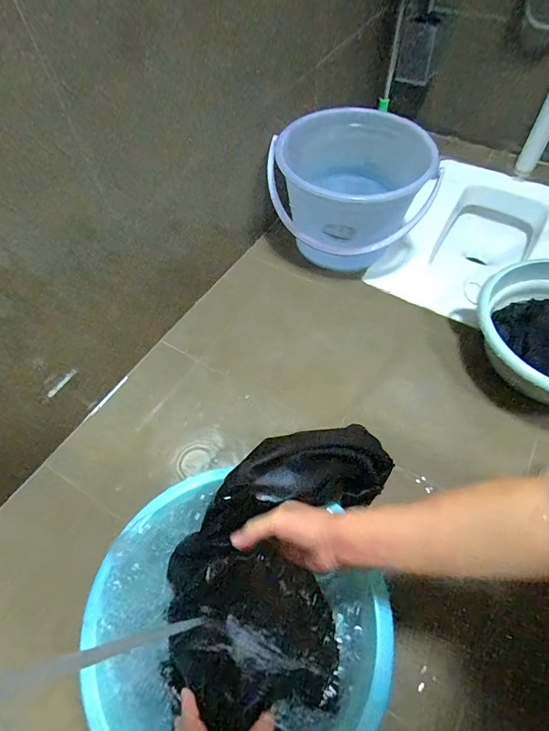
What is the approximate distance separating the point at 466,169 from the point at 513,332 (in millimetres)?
554

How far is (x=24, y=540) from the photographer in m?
0.62

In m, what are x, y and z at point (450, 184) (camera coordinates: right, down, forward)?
(0.455, -0.468, 1.052)

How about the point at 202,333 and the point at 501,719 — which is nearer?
the point at 501,719

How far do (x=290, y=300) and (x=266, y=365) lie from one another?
0.549 ft

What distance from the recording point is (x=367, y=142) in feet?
2.86

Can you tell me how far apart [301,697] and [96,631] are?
0.24 meters

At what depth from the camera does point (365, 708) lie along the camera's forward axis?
43.4cm

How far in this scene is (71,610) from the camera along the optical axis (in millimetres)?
583

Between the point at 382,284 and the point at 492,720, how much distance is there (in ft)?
3.34

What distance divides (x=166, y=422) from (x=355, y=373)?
1.185 feet

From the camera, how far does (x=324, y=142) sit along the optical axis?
88.0 cm

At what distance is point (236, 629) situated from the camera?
1.566 ft

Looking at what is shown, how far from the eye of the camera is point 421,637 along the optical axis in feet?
1.79

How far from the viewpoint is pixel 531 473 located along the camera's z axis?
65.7 cm

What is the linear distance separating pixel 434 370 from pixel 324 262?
0.33 metres

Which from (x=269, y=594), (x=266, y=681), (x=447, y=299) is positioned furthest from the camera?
(x=447, y=299)

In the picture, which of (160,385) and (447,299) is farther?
(447,299)

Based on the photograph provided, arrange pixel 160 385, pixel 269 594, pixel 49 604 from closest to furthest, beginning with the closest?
1. pixel 269 594
2. pixel 49 604
3. pixel 160 385

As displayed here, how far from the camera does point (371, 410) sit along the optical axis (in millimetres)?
741

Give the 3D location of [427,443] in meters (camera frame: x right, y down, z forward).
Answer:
(0.270, 0.139, 0.717)

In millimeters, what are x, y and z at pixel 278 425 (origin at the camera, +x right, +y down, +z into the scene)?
(7, 108, 728)
